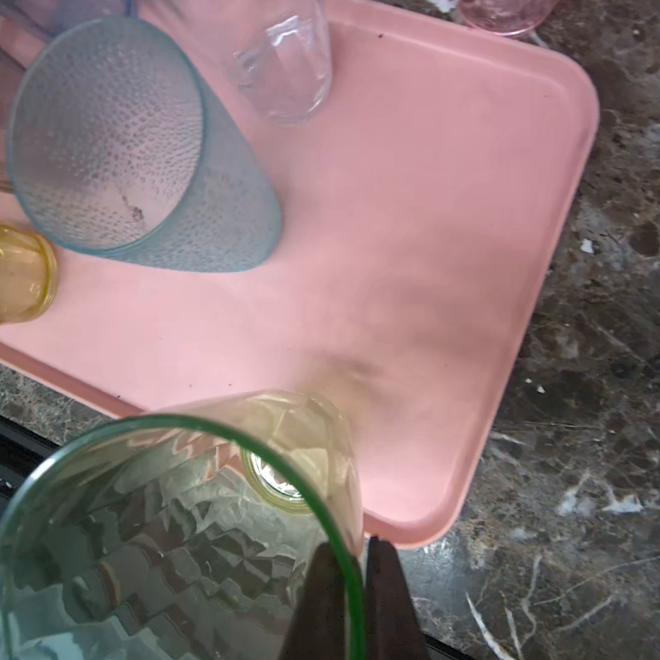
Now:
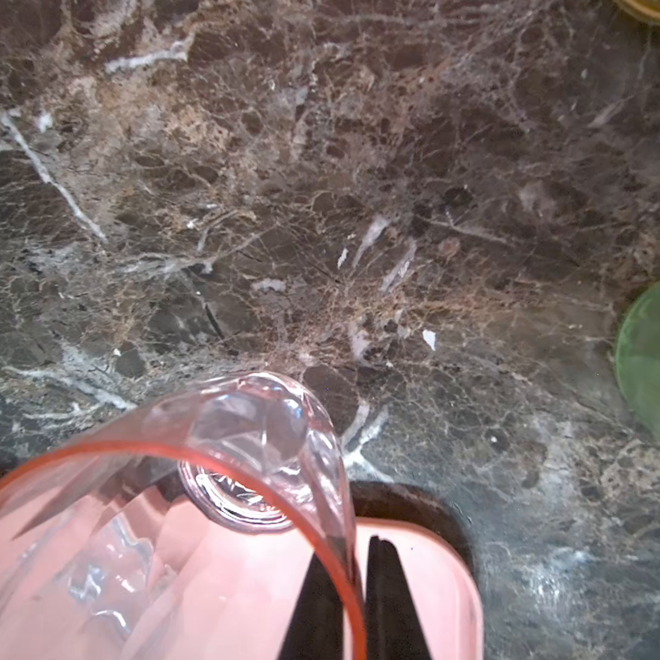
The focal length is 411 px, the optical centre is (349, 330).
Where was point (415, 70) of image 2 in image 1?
out of view
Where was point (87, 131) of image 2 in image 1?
out of view
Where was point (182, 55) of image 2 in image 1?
out of view
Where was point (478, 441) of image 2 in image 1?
[624, 31]
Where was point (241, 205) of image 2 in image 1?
out of view
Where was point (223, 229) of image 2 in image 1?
out of view
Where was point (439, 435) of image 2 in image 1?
[595, 20]
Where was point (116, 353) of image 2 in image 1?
out of view
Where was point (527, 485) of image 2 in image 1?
[650, 71]
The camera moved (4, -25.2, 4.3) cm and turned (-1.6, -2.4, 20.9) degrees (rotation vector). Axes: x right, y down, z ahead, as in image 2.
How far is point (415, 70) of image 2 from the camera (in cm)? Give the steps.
Same point in image 1: out of view, so can't triangulate
Depth ≈ 16.8 cm
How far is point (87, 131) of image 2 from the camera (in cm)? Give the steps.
Same point in image 1: out of view, so can't triangulate
Depth ≈ 19.7 cm
